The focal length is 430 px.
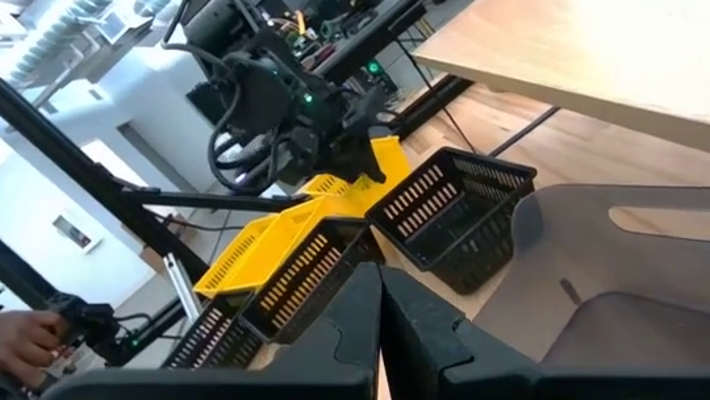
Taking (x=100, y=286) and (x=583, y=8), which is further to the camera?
(x=100, y=286)

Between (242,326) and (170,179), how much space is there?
4058 mm

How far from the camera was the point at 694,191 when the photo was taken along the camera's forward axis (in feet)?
0.590

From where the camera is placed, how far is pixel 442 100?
0.720 m

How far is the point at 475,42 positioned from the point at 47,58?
178.35 inches

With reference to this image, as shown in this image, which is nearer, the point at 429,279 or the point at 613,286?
the point at 613,286

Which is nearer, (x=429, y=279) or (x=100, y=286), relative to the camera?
(x=429, y=279)

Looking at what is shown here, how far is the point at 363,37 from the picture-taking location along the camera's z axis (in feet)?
3.439

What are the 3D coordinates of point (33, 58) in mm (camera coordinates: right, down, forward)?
(-2778, -1222, 3585)

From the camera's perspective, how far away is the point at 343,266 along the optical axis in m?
0.428

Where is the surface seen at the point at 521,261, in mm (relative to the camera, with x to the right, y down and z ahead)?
(98, 36, 255)

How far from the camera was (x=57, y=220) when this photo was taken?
13.541 ft

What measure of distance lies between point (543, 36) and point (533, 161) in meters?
0.225

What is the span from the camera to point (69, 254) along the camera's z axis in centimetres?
420.2

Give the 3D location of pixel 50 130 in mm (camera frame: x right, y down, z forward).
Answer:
(-468, -106, 638)

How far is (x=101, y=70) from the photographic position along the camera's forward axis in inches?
150.22

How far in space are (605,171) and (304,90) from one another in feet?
0.932

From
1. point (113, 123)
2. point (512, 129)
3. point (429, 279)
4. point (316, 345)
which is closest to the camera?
point (316, 345)

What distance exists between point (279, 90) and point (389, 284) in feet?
1.152

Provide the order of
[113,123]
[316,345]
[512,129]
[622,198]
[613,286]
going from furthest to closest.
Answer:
[113,123]
[512,129]
[613,286]
[622,198]
[316,345]

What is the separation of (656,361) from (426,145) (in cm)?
45.5

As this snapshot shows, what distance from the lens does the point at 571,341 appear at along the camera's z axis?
0.259m

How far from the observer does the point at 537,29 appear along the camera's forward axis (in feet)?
0.794
